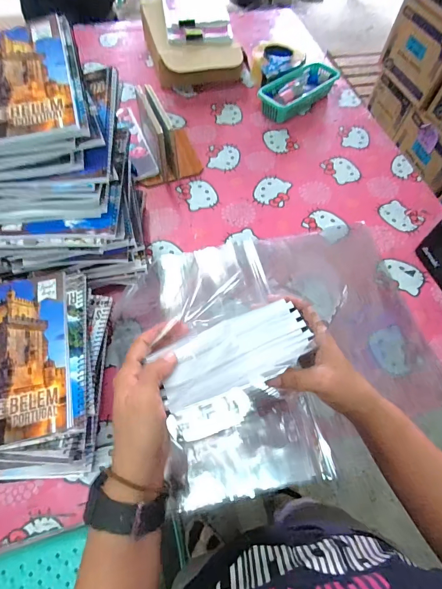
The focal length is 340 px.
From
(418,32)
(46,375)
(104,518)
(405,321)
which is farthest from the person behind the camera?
(418,32)

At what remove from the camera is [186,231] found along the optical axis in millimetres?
633

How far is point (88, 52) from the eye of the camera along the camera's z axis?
913mm

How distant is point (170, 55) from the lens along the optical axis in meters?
0.799

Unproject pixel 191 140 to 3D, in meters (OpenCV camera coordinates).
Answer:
(-0.065, -0.340, 0.749)

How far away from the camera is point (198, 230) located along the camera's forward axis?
0.635 metres

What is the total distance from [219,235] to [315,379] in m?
0.380

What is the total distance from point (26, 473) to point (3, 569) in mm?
323

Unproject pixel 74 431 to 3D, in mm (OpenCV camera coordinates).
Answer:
(-154, 144, 357)

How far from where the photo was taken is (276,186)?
2.280 feet

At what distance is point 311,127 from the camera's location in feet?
2.650

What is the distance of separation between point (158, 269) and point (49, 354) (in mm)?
246

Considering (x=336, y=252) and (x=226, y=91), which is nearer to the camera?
(x=336, y=252)

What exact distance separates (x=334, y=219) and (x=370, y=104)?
1.626m

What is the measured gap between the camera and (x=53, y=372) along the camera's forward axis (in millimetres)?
379

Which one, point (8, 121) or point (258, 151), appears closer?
point (8, 121)

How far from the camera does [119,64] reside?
0.902 metres

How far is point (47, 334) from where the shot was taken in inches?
15.79

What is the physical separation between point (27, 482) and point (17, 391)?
150 mm

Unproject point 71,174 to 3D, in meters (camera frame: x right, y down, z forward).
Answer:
(-0.168, -0.135, 0.380)

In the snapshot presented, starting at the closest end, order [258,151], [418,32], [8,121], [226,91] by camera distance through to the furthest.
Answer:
[8,121] < [258,151] < [226,91] < [418,32]

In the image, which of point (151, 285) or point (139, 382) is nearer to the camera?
point (139, 382)

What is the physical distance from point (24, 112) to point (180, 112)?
54.7 centimetres
